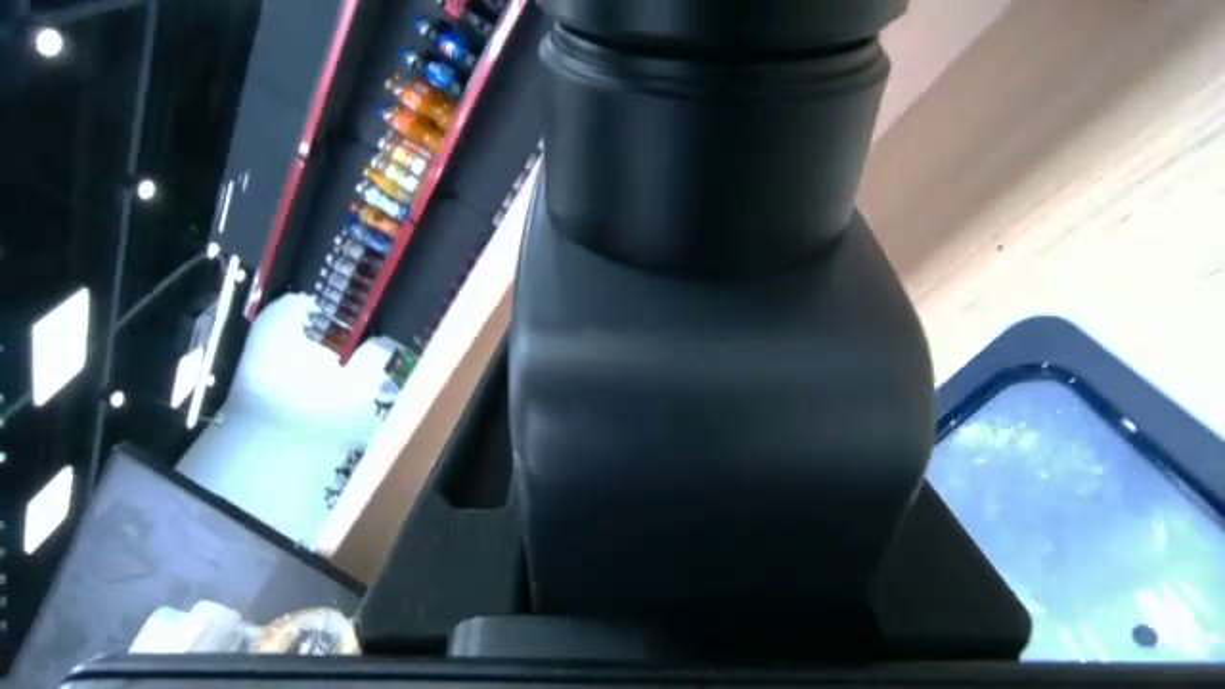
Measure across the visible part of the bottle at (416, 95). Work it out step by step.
Physical span ≈ 20.8 cm
Endpoints: (390, 79), (452, 117)
Apparent span = √((452 - 390)² + (117 - 79)²) = 73 px
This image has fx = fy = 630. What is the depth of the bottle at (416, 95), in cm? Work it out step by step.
Depth = focal length · physical span / apparent span = 630 · 20.8 / 73 = 179.5 cm
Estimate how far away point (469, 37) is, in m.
1.709
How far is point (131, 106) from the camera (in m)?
3.125
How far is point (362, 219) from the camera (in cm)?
197.5
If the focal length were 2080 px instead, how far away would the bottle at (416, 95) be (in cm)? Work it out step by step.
Depth = focal length · physical span / apparent span = 2080 · 20.8 / 73 = 592.7 cm
